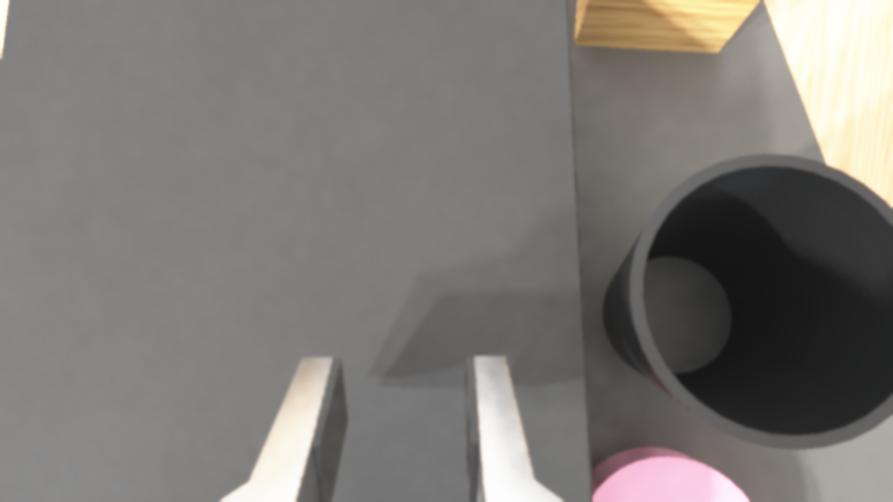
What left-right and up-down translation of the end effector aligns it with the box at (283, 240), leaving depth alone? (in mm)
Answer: Left by 36mm, up by 22mm.
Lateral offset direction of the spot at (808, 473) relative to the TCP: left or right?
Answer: Right.
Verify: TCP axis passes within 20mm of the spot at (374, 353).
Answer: Yes.
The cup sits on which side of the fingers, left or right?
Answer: Right.
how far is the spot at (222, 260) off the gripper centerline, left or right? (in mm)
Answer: Left by 54mm.
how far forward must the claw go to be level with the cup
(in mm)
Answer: 49mm.
